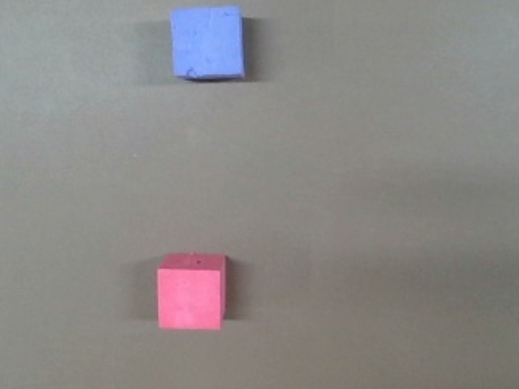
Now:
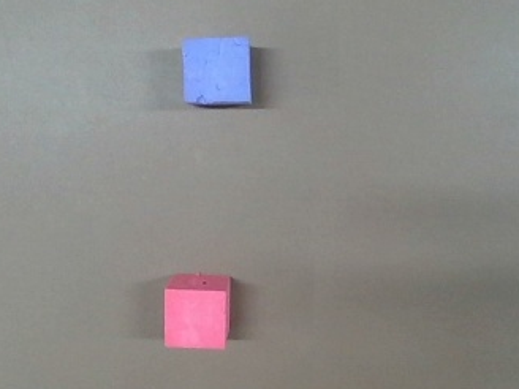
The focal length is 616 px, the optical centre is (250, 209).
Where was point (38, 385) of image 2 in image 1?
[34, 371]
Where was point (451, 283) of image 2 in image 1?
[452, 260]
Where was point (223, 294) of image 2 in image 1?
[218, 274]
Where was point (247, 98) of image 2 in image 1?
[239, 71]
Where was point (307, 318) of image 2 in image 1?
[305, 297]
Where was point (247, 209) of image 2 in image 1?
[242, 186]
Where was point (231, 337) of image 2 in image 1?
[227, 317]
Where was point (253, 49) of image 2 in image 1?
[245, 20]
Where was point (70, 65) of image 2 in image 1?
[56, 40]
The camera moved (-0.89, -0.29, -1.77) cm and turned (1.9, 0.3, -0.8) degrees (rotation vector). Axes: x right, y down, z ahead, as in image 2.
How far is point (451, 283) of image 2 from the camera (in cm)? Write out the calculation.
In image 1: (452, 260)
Lens distortion: small
Without the rotation = (452, 260) rotated by (-1.9, -0.3, 0.8) degrees = (448, 283)
Shift in x = 448 - 451 = -3 px, too small to triangulate
Depth by eye ≈ 64.3 cm
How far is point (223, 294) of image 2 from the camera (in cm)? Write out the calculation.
In image 1: (218, 274)
Lens distortion: small
Without the rotation = (218, 274) rotated by (-1.9, -0.3, 0.8) degrees = (214, 294)
Shift in x = 214 - 223 = -9 px, too small to triangulate
Depth by eye ≈ 59.3 cm
